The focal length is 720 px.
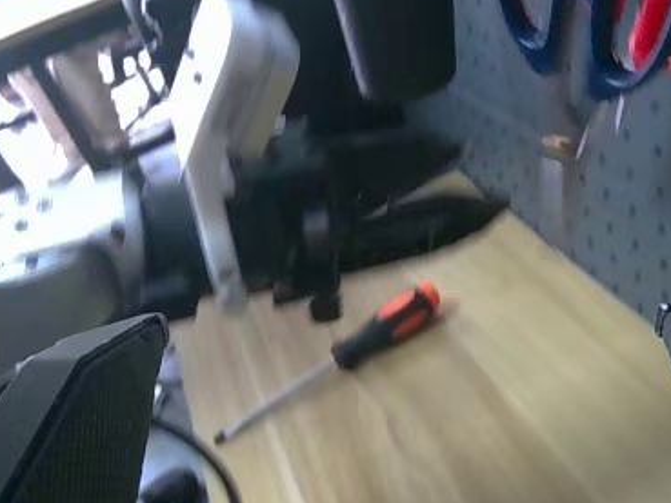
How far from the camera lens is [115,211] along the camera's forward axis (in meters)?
0.249

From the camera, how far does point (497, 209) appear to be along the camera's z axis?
275 millimetres

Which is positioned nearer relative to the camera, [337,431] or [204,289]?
[204,289]

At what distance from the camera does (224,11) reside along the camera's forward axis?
0.219m

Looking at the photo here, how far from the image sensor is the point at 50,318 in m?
0.243

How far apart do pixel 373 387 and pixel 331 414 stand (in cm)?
3.2

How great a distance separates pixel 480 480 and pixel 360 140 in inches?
7.92

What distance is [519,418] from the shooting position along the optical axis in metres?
0.404

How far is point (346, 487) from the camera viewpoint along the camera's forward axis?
40.4cm

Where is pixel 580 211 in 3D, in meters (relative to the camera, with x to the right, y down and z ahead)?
(0.156, -0.025, 0.453)

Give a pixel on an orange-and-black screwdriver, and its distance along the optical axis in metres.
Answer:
(370,333), 0.482 metres

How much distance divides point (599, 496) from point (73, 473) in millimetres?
332

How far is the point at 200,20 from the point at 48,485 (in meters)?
0.192

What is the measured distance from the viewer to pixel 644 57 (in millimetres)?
272

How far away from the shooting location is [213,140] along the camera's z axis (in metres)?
0.226

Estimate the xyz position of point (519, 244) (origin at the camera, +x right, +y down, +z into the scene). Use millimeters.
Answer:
(138, -5, 535)

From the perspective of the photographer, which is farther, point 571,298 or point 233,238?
point 571,298
